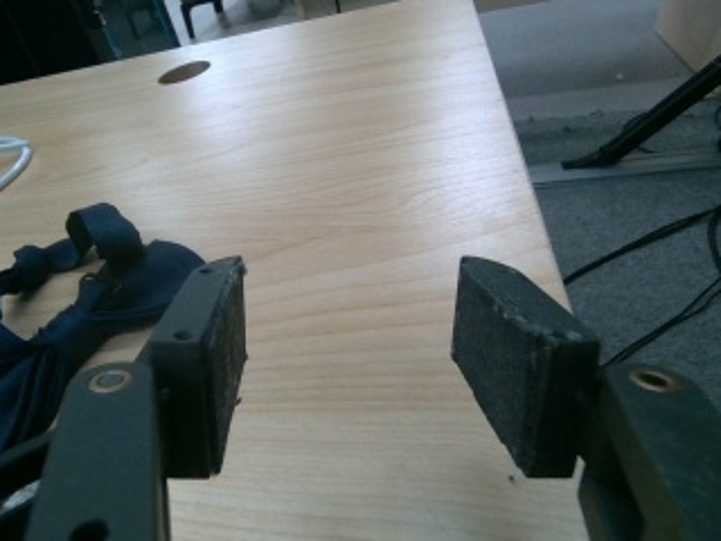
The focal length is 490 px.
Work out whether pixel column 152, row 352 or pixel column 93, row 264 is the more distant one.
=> Farther: pixel column 93, row 264
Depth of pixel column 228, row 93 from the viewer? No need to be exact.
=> Maybe 361 mm.
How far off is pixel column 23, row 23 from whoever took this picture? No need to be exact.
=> It's 1203 mm away.
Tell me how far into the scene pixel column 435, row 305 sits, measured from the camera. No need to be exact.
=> The depth is 172 mm.
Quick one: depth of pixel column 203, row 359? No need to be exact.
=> That's 70 mm.
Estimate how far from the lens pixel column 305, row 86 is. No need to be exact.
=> The depth is 340 mm.
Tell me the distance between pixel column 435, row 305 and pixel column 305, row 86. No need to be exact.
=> About 228 mm.
